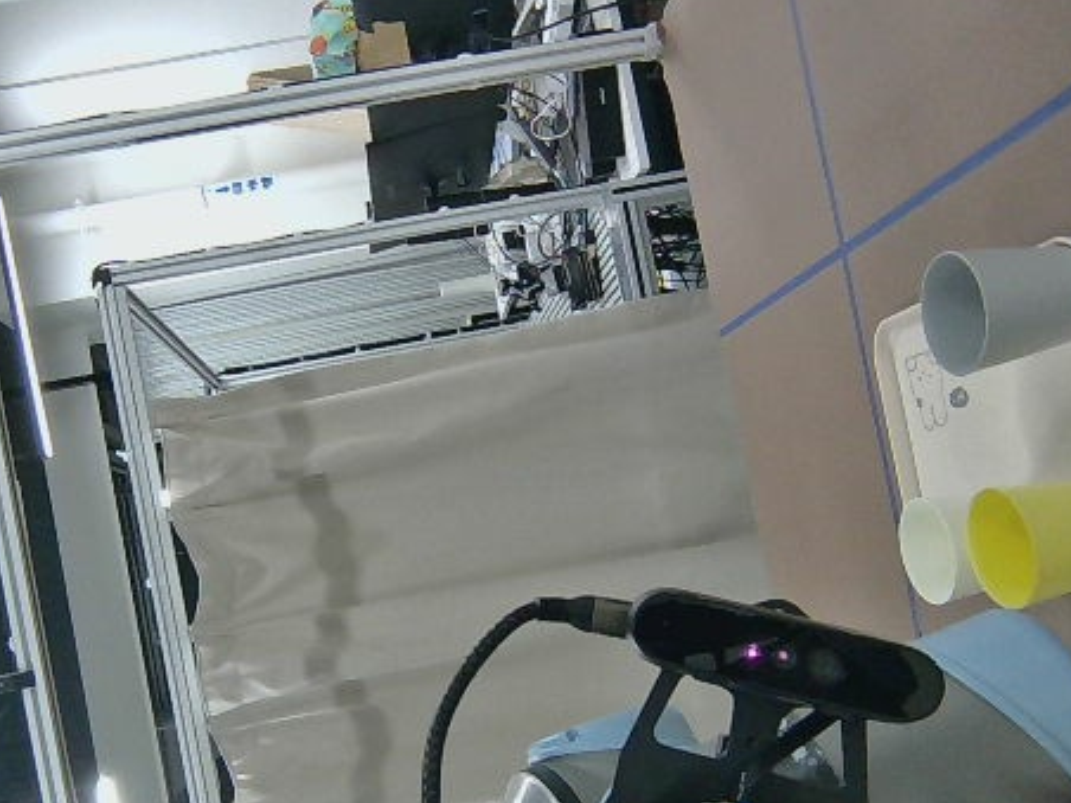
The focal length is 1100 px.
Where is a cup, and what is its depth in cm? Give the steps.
Pixel: (1001, 304)
Edge pixels: (991, 250), (1024, 354)
Size in pixels = sqrt((1024 - 991)^2 + (354 - 250)^2) = 109 px
Physical size: about 6.5 cm
Distance = focal length * physical size / size in pixels = 1100 * 6.5 / 109 = 65.6 cm
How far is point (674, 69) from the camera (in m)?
1.370
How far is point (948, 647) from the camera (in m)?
0.437
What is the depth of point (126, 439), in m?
1.964
